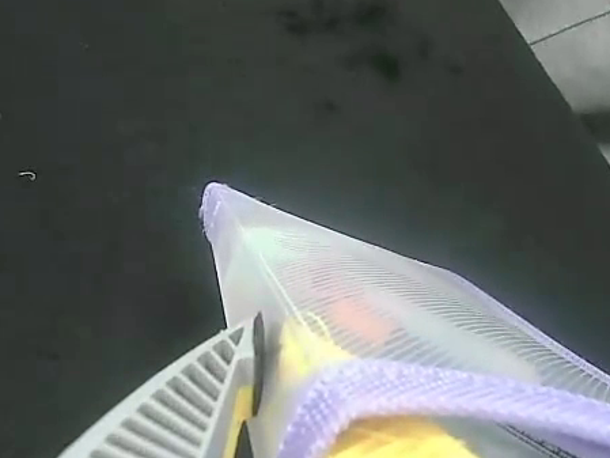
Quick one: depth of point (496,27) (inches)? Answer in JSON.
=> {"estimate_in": 17.4}
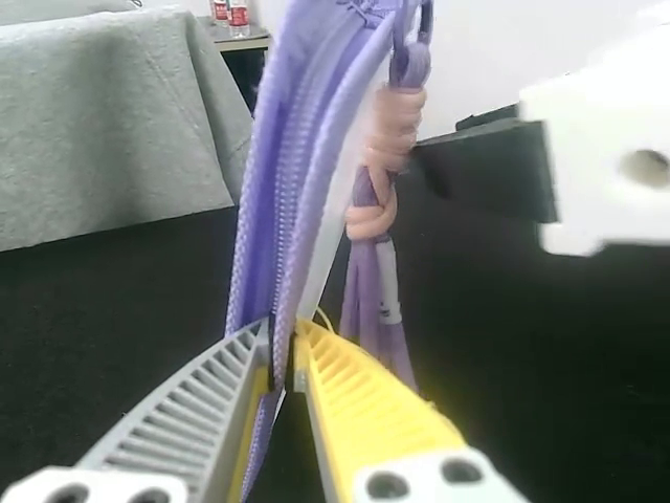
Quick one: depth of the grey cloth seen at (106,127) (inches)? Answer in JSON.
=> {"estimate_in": 17.5}
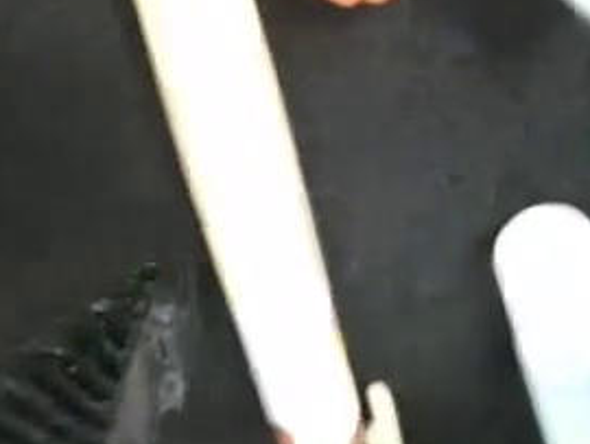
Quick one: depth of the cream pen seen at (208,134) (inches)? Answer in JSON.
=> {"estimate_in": 4.2}
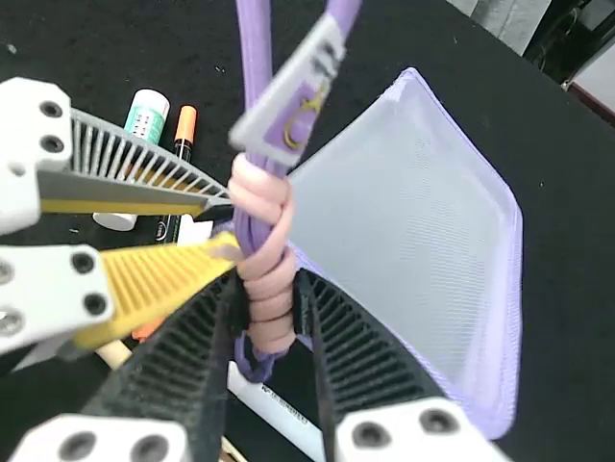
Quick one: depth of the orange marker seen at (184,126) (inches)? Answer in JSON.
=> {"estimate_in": 10.1}
